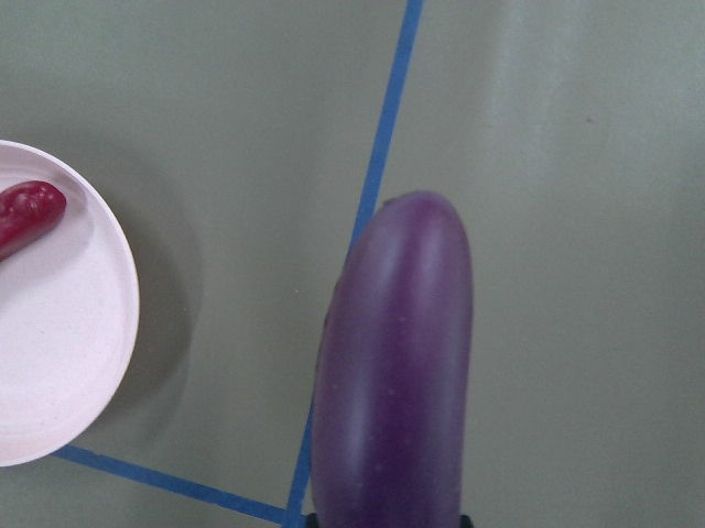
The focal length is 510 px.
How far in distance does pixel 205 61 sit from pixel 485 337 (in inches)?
9.95

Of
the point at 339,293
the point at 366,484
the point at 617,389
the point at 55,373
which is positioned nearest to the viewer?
the point at 366,484

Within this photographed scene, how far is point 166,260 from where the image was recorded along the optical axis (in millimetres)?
333

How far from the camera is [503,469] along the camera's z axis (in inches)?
12.31

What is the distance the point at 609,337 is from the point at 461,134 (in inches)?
6.04

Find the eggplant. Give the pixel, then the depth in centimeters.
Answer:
[398, 373], 14.6 centimeters

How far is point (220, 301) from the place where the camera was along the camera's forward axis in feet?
1.081

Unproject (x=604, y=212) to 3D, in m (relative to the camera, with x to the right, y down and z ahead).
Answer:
(0.153, -0.033, 0.311)

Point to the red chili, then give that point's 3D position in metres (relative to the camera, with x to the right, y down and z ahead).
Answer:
(28,216), at (-0.202, -0.031, 0.317)

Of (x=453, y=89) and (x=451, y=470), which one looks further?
(x=453, y=89)

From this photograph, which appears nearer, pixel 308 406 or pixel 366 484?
pixel 366 484

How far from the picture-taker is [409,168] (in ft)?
1.055

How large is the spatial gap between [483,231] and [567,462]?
0.150 m

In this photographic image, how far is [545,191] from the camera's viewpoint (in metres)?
0.314

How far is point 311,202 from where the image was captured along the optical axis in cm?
32.6

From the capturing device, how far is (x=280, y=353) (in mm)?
326

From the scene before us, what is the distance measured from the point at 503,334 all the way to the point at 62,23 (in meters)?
0.357

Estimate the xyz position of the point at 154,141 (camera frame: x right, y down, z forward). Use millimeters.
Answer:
(-130, -82, 336)

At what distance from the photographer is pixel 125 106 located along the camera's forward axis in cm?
33.9
